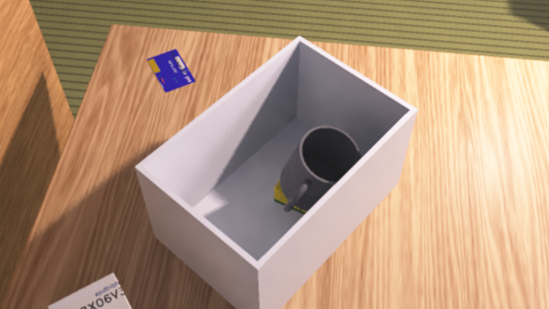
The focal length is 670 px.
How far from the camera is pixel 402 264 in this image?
2.975 feet

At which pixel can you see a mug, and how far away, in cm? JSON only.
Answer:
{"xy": [323, 160], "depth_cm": 94.9}

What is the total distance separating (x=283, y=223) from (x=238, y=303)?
0.464 feet

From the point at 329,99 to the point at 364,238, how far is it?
0.671 feet

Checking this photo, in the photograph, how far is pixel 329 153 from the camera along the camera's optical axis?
927 millimetres

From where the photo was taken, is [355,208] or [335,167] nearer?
[355,208]

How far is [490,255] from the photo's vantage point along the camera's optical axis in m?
0.915

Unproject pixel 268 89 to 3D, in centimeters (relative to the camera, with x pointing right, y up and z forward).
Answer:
(-0.8, 9.1, 93.1)

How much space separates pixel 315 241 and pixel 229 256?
4.84 inches

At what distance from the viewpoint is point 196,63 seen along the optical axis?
1127 mm

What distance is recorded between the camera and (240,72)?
1.116 metres

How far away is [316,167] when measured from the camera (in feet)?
3.115

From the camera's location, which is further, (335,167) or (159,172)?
(335,167)

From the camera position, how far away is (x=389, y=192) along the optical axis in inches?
38.31

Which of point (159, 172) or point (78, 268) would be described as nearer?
point (159, 172)

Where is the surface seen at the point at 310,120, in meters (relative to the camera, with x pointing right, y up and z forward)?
(0.056, 0.053, 1.034)

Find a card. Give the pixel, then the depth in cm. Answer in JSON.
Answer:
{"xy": [170, 70], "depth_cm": 111.7}

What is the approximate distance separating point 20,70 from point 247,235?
1.783ft

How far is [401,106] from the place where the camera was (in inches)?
33.68
